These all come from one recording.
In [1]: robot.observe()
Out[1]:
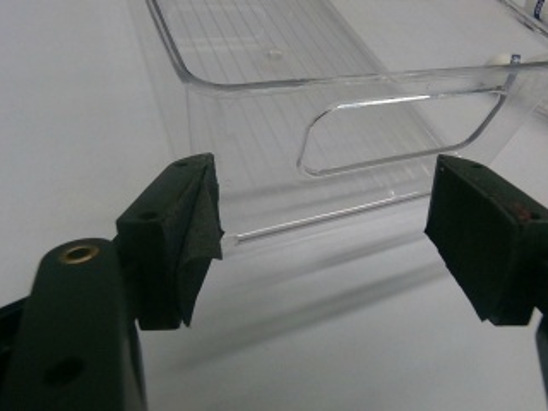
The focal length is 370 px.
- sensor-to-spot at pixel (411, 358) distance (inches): 5.6
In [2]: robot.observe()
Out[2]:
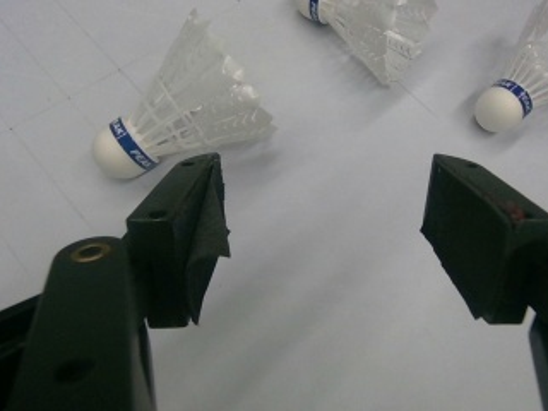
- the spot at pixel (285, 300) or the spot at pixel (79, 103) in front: spot at pixel (285, 300)
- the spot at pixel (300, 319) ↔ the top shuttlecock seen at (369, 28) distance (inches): 5.9
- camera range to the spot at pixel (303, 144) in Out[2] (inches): 8.0
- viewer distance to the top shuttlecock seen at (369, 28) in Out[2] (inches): 7.4
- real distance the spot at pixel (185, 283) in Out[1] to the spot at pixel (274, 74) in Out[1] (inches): 7.2
